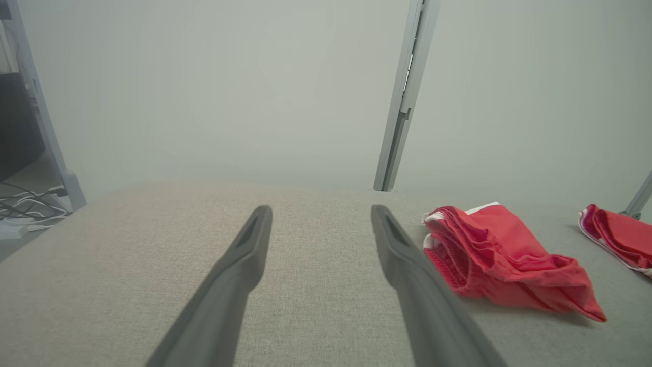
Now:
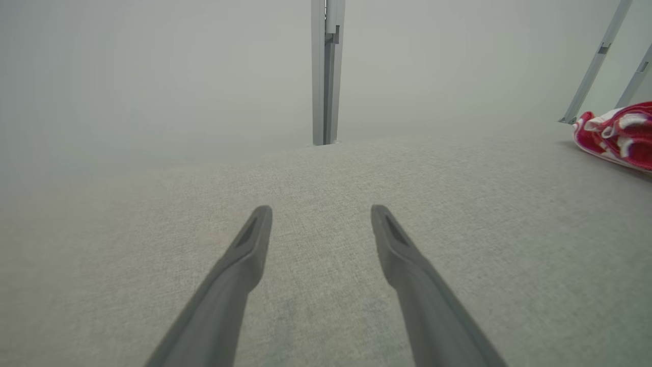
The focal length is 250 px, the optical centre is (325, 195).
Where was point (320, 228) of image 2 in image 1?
[369, 234]
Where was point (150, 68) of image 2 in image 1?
[277, 119]
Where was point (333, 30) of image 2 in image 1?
[405, 111]
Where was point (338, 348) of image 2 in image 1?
[368, 279]
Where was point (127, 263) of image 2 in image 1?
[274, 227]
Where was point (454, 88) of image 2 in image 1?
[504, 166]
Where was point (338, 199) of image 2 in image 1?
hidden
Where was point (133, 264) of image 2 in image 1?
[277, 228]
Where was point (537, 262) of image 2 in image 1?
hidden
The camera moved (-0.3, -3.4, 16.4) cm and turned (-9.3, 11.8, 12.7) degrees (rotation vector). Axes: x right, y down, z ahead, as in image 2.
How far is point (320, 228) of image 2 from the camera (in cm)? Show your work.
Same point in image 1: (369, 234)
Lens distortion: small
With the camera's turn undone = (369, 234) rotated by (9.3, -11.8, -12.7) degrees = (320, 188)
Shift in y = 188 - 228 = -40 px
Pixels from centre = 188 - 195 = -7 px
Depth = (focal length * move down - pixels from centre * move ahead) / shift = (250 * (-3.4) - (-7) * 16.4) / (-40) = (-850 - (-114.8)) / (-40) = -735.2 / (-40) = 18.4 cm
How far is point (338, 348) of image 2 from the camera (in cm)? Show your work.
Same point in image 1: (368, 279)
Lens distortion: small
With the camera's turn undone = (368, 279) rotated by (9.3, -11.8, -12.7) degrees = (328, 230)
Shift in y = 230 - 348 = -118 px
Pixels from centre = 230 - 195 = 35 px
Depth = (focal length * move down - pixels from centre * move ahead) / shift = (250 * (-3.4) - 35 * 16.4) / (-118) = (-850 - 574) / (-118) = -1424 / (-118) = 12.1 cm
